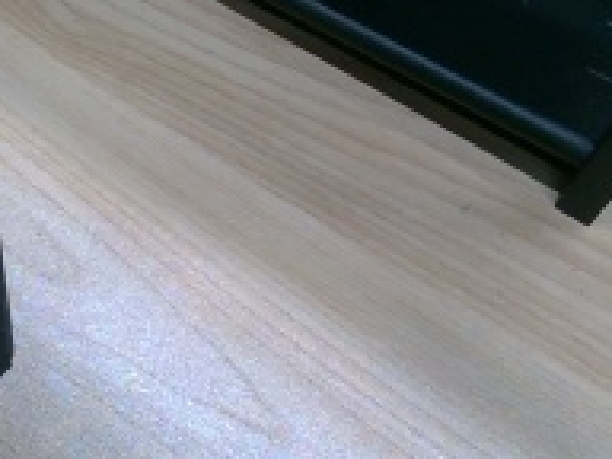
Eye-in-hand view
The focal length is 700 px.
The estimated depth of the point at (231,454) from the camera is 6 inches.
The estimated depth of the point at (294,196) from the camera is 9 inches.
The estimated depth of the point at (495,403) from the camera is 8 inches.
The estimated depth of the point at (317,211) from the camera is 9 inches.
The estimated depth of the point at (27,447) from the camera is 6 inches.
